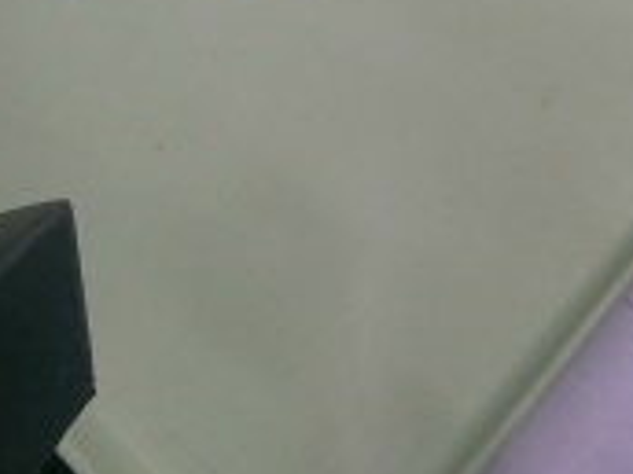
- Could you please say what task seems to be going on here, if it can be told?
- Unclear; no object is being handled
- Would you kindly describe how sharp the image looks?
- Soft and somewhat blurry
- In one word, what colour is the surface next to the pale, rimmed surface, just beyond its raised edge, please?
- Purple
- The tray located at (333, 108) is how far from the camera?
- 212 millimetres
